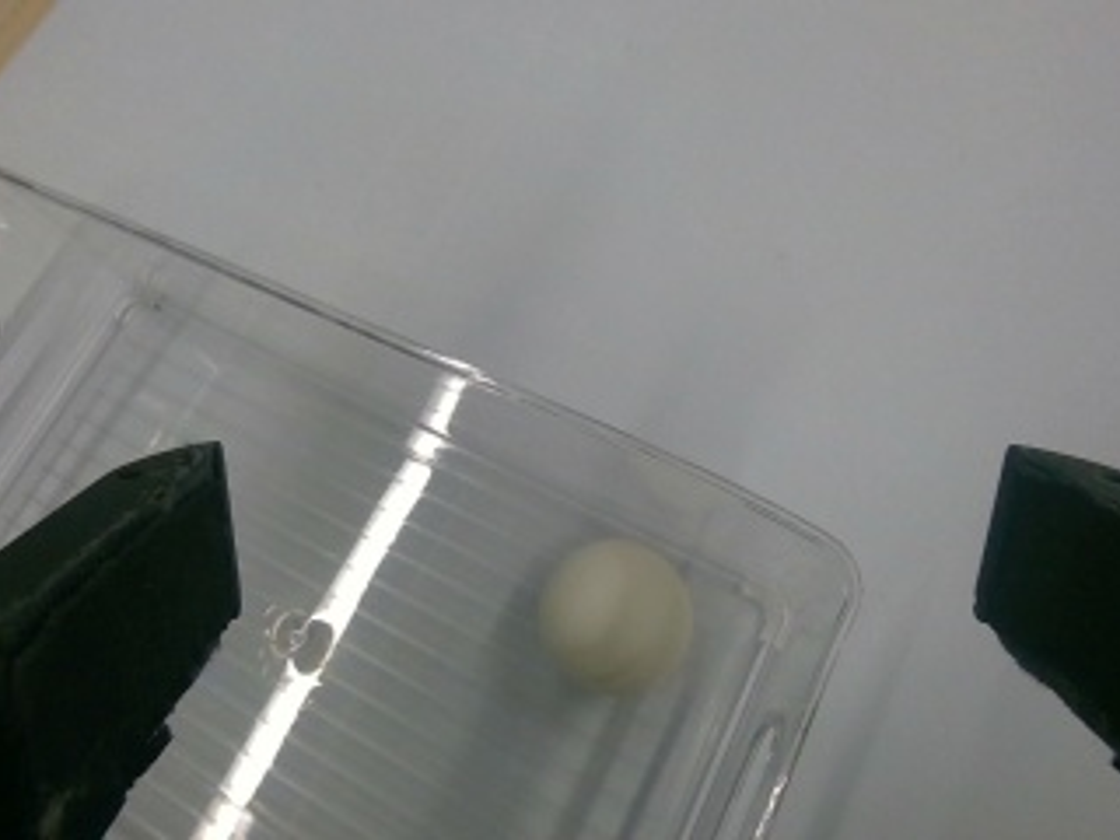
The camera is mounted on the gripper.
A gripper closing on the cream-white smooth round ball needs an opening of about 42 millimetres.
The cream-white smooth round ball lies at roughly 202 millimetres from the camera.
